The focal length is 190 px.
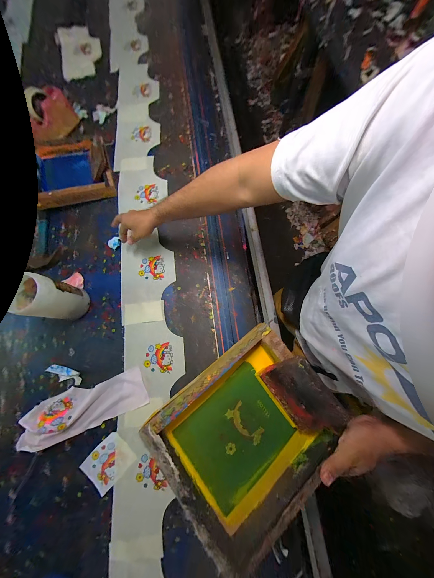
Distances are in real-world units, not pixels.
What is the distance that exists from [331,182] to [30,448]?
2.680 feet

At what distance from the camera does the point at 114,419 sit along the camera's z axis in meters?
0.494

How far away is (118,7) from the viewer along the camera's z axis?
797 mm

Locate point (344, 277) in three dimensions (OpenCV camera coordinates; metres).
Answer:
(0.167, -0.015, 0.246)

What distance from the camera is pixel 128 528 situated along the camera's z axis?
0.436m

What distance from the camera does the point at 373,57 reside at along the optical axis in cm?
82.4

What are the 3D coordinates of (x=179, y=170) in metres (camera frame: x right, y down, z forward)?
(-0.135, -0.425, 0.678)

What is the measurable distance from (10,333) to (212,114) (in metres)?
0.996

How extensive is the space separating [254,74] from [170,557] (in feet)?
10.683

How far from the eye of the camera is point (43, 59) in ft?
3.012

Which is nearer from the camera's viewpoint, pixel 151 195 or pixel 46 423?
pixel 46 423

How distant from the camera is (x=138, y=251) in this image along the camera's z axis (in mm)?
592

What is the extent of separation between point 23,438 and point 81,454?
5.62 inches

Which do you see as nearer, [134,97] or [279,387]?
[279,387]

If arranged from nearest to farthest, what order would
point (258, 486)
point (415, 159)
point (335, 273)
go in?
point (415, 159), point (335, 273), point (258, 486)

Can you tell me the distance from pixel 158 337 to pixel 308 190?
19.23 inches

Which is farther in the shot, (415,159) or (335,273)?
(335,273)

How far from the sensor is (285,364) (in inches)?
12.50

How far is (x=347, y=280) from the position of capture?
0.795 ft

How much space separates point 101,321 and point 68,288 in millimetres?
125

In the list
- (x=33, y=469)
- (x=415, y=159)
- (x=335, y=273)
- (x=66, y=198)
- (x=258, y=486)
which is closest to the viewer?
(x=415, y=159)

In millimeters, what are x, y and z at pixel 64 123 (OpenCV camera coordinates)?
(-533, -577, 658)

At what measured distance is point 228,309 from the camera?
1.831ft
